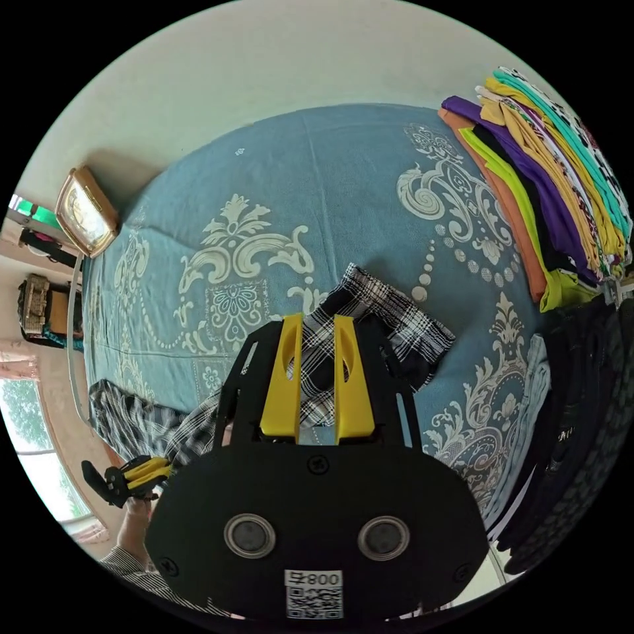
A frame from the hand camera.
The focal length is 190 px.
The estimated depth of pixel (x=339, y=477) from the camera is 42 mm.
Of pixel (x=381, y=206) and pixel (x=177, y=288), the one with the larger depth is pixel (x=177, y=288).
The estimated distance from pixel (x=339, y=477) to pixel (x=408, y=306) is 202 mm.
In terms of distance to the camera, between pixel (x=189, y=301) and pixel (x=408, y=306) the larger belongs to pixel (x=189, y=301).
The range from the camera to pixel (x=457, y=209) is 211 mm.
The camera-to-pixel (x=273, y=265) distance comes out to 260 mm.
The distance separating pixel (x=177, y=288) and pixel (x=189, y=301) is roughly 50 mm.
